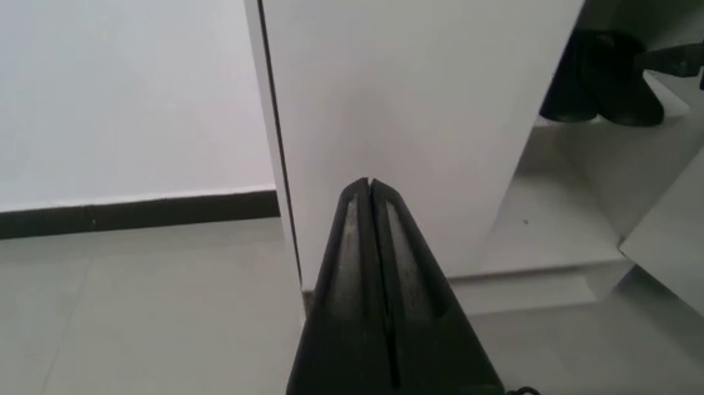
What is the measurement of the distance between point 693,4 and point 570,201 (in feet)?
0.821

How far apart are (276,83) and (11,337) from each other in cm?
57.5

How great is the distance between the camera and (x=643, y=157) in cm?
48.8

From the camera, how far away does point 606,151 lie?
0.546 metres

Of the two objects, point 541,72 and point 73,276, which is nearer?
point 541,72

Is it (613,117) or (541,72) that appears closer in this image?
(541,72)

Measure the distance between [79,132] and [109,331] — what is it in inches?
11.08

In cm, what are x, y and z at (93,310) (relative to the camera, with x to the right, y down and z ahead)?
(-38.0, 16.6, 57.4)

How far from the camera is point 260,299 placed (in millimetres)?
594

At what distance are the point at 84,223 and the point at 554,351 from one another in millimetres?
734

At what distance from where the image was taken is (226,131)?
565 mm

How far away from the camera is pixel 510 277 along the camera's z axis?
618 millimetres

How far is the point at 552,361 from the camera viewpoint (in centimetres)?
56.4

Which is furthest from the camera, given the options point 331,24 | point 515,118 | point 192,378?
point 192,378

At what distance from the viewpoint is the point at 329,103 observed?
0.301 metres

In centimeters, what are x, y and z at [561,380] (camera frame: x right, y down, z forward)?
(28.3, 24.8, 54.8)

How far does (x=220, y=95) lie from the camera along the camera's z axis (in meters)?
0.530

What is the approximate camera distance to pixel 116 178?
0.593 m

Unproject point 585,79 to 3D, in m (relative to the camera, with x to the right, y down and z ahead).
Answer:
(0.245, -0.124, 0.438)

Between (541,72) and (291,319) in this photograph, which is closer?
(541,72)

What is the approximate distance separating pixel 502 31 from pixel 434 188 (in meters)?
0.145

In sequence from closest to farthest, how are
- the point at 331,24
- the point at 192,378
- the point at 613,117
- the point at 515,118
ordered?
1. the point at 331,24
2. the point at 515,118
3. the point at 613,117
4. the point at 192,378

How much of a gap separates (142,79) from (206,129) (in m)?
0.099
